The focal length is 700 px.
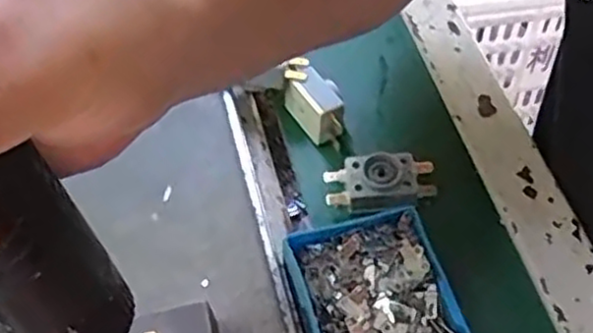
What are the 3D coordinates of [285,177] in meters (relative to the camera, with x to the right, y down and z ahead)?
(-0.006, 0.006, 0.415)

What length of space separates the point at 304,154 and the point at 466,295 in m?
0.125

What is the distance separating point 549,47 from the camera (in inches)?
29.03

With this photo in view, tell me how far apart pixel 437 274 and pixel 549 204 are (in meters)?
0.089

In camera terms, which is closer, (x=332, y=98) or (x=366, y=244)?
(x=366, y=244)

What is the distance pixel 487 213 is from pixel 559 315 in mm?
67

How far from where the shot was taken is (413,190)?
0.371m

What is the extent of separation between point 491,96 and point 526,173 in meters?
0.061

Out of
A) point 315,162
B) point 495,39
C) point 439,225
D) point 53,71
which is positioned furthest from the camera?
point 495,39

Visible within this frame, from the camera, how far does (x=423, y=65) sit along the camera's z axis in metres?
0.437

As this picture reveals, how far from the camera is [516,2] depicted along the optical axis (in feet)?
2.180

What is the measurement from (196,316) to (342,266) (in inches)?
3.31

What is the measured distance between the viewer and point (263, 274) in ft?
1.092

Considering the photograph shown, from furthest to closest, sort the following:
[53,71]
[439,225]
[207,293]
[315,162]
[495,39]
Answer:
[495,39] > [315,162] > [439,225] > [207,293] > [53,71]

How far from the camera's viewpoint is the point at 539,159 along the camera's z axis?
387mm

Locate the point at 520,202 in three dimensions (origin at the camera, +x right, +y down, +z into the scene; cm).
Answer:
(12.4, 2.0, 37.5)

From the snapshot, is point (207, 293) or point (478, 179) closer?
point (207, 293)

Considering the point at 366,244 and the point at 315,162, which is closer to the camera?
the point at 366,244

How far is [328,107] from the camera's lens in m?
0.392

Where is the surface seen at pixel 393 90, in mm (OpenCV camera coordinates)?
(61, -47, 430)

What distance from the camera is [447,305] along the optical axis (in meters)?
0.323

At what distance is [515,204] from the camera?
375 mm
